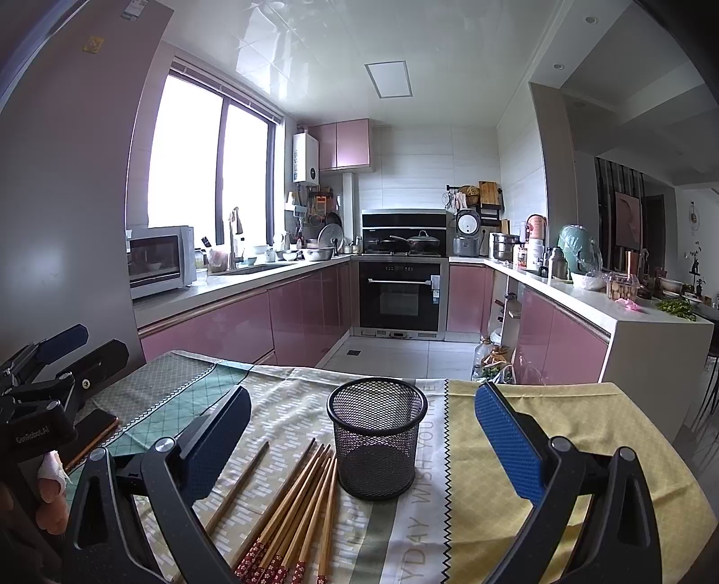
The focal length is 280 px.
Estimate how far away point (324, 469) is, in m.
0.262
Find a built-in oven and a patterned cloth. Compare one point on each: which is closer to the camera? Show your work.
Built-in oven: pixel (403, 293), depth ≈ 250.5 cm
Patterned cloth: pixel (460, 515), depth ≈ 19.0 cm
Comparison: 19.0 < 250.5
Answer: patterned cloth
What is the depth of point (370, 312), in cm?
262.9
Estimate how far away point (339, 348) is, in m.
2.430
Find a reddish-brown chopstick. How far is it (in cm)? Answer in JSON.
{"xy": [298, 467], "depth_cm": 26.3}
